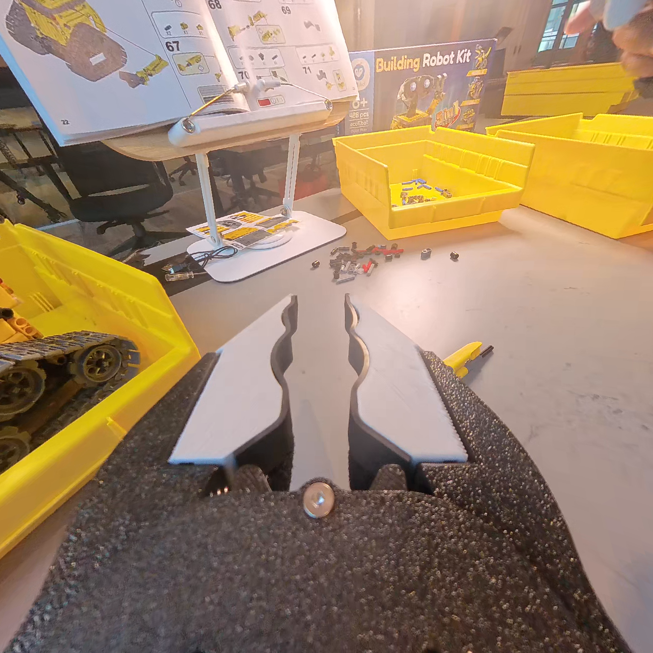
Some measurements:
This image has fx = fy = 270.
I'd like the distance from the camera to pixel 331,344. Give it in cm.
about 26.2cm
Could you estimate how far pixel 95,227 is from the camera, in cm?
about 253.3cm
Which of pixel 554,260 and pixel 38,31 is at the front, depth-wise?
pixel 38,31
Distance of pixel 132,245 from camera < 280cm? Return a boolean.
true
